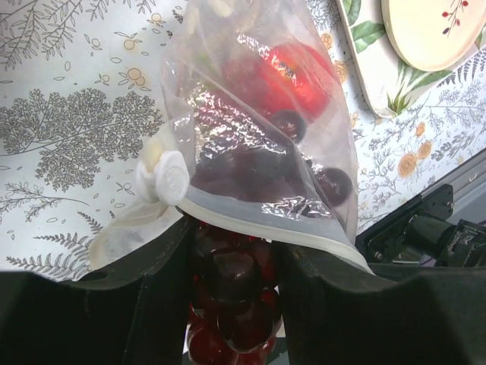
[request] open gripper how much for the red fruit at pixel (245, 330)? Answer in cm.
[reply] 2 centimetres
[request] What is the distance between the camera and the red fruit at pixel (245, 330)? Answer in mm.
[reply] 114 millimetres
